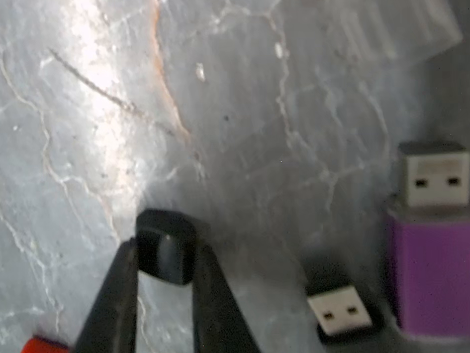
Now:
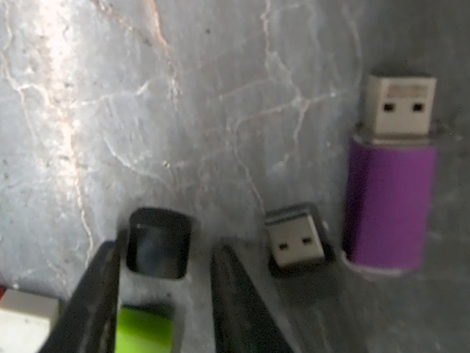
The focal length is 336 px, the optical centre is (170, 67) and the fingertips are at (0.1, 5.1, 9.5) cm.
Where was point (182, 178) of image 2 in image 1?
[221, 251]
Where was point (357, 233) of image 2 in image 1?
[404, 304]
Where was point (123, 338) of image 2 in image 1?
out of view
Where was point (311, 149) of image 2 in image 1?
[346, 218]
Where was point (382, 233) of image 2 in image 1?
[430, 305]
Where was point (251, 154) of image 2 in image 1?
[286, 226]
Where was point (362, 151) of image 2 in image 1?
[398, 227]
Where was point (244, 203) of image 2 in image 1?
[285, 271]
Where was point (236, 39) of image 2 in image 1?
[255, 123]
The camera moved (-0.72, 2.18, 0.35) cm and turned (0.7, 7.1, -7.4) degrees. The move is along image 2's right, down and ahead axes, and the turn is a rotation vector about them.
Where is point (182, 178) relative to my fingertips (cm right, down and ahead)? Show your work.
Match in image 1: (221, 251)
Lens distortion: small
Corrected for the turn = (221, 251) rotated by (-0.7, -7.1, 7.4) degrees = (155, 257)
Disparity in y = 257 - 178 = 79 px
Pixels from centre = 257 - 67 = 190 px
Depth = (focal length * move down - pixels from centre * move ahead) / disparity = (336 * 2.18 - 190 * 0.35) / 79 = (732.48 - 66.5) / 79 = 665.98 / 79 = 8.4 cm
Right of the camera: about 0.3 cm
Down from the camera: about 2.6 cm
Offset = (right, down, depth) - fingertips = (0.3, 2.6, 8.4) - (0.1, 5.1, 9.5) = (0.2, -2.5, -1.1) cm
Is that point where the fingertips would close? no
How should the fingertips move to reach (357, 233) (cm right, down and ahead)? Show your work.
Match in image 1: (404, 304)
Lens distortion: small
Corrected for the turn = (404, 304) rotated by (-0.7, -7.1, 7.4) degrees = (319, 318)
Disparity in y = 318 - 233 = 85 px
Pixels from centre = 318 - 67 = 251 px
Depth = (focal length * move down - pixels from centre * move ahead) / disparity = (336 * 2.18 - 251 * 0.35) / 85 = (732.48 - 87.85) / 85 = 644.63 / 85 = 7.6 cm
Right of the camera: about 4.3 cm
Down from the camera: about 3.5 cm
Offset = (right, down, depth) - fingertips = (4.3, 3.5, 7.6) - (0.1, 5.1, 9.5) = (4.2, -1.6, -1.9) cm
Is that point where the fingertips would close? no
